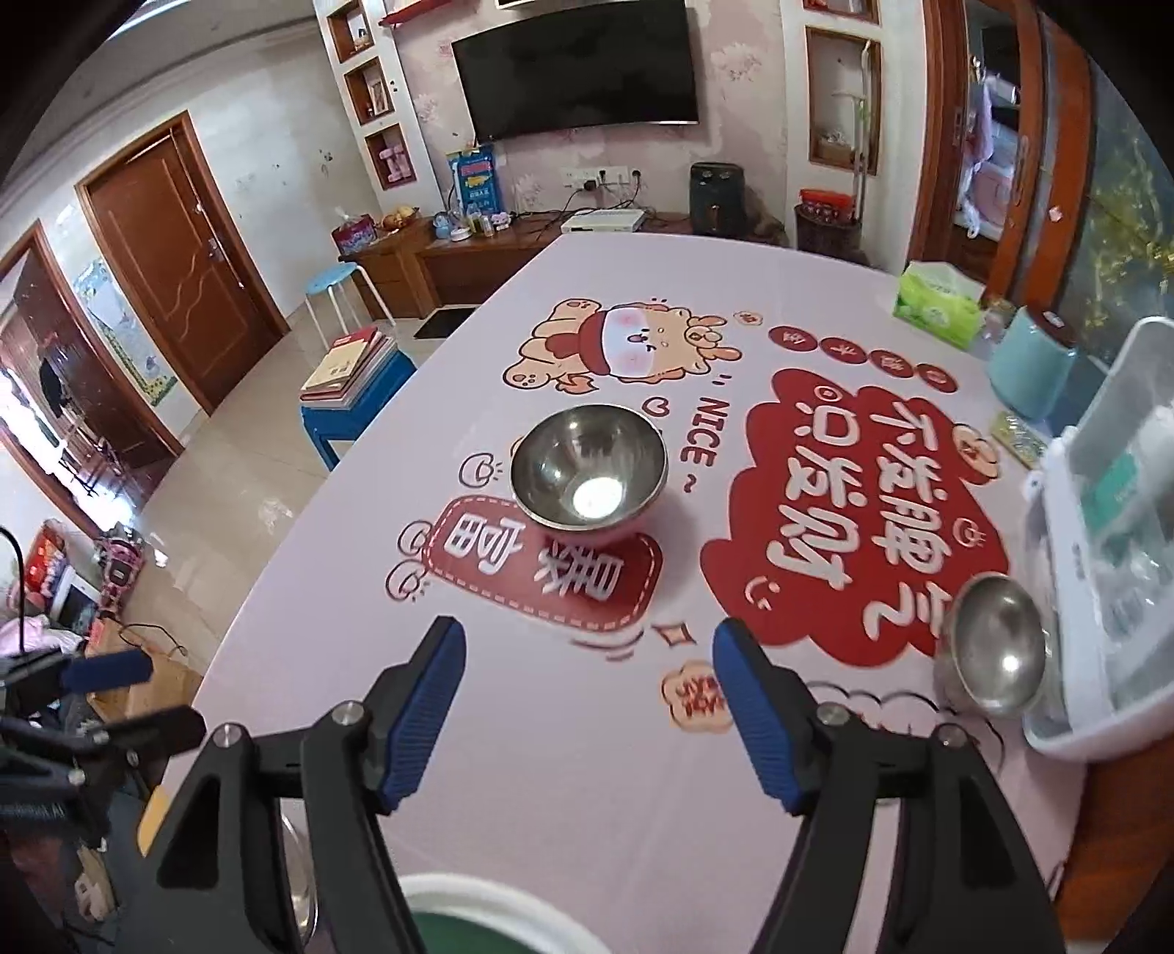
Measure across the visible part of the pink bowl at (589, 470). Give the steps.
Physical size ≈ 12.1 cm
Opposite edges: (511, 468), (668, 468)
Apparent size = 668 - 511 = 157 px
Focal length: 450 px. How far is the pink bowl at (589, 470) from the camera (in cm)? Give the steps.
Distance from the camera = focal length · physical size / apparent size = 450 · 12.1 / 157 = 34.7 cm
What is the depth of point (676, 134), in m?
1.422
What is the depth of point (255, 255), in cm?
220.3
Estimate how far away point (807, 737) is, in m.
0.069
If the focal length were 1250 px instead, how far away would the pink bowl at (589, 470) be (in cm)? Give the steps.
Distance from the camera = focal length · physical size / apparent size = 1250 · 12.1 / 157 = 96.3 cm
